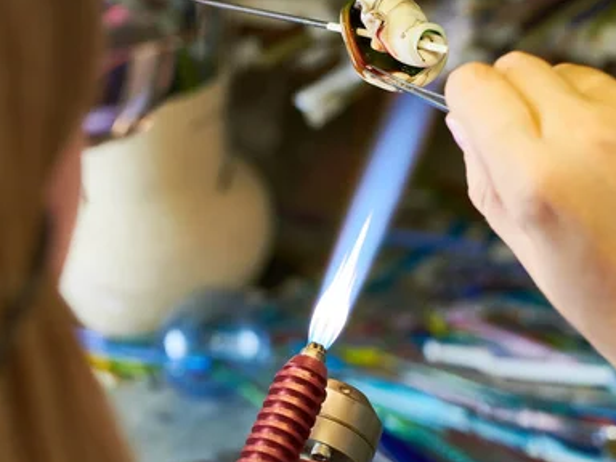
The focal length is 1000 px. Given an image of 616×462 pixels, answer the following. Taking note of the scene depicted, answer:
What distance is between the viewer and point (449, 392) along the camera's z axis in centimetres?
64

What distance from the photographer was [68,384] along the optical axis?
0.27 meters

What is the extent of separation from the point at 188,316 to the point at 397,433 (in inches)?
6.4

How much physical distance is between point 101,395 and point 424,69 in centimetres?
20

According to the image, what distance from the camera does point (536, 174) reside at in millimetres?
358

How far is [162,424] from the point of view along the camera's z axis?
0.64 metres

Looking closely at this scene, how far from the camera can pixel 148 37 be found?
0.61 metres

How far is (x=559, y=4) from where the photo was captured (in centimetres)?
72

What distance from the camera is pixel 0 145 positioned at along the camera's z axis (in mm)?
247

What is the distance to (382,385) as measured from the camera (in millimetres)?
636

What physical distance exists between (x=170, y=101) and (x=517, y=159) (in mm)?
354

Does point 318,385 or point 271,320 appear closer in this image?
point 318,385

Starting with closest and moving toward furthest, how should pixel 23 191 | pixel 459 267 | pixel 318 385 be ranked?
1. pixel 23 191
2. pixel 318 385
3. pixel 459 267

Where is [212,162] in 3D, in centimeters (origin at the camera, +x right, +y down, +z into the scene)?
(-7, -5, 74)

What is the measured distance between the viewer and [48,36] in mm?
252

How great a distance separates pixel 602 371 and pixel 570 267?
275 mm

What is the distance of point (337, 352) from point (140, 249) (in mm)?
156

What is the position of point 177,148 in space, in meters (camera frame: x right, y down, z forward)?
(-0.09, -0.06, 0.70)

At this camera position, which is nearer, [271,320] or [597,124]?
[597,124]

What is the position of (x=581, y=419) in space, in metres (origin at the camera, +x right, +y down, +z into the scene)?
(0.17, 0.12, 0.61)

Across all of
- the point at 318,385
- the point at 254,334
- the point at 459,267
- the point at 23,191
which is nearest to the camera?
the point at 23,191

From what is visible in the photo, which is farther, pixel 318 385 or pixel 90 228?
pixel 90 228
